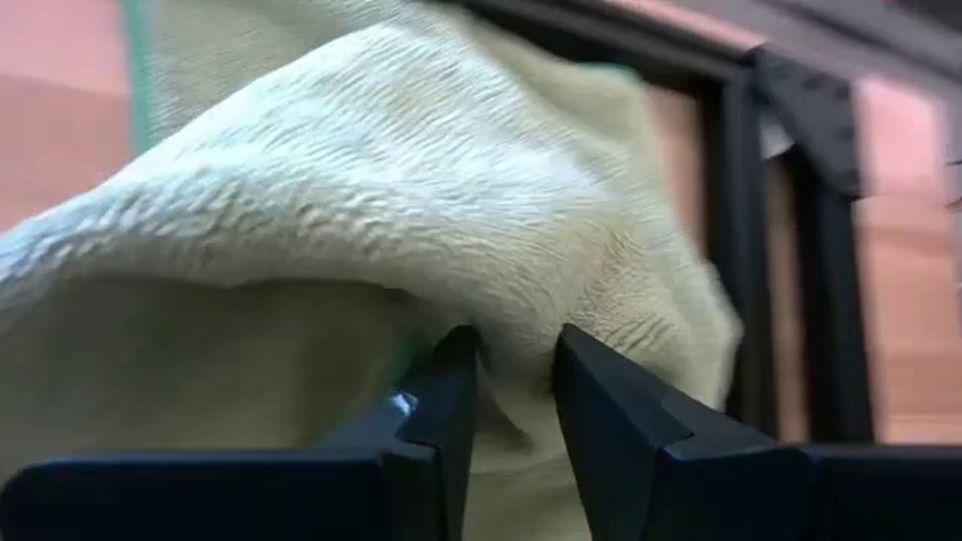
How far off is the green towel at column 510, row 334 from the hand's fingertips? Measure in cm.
1.2 cm in a straight line.
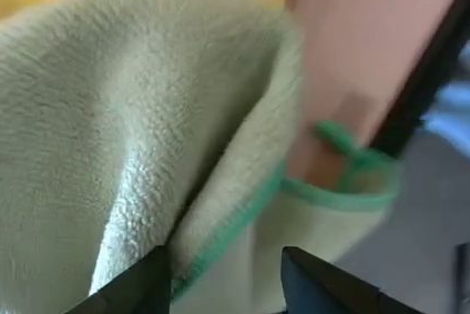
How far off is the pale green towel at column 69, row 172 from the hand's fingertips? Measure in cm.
5.4 cm in a straight line.
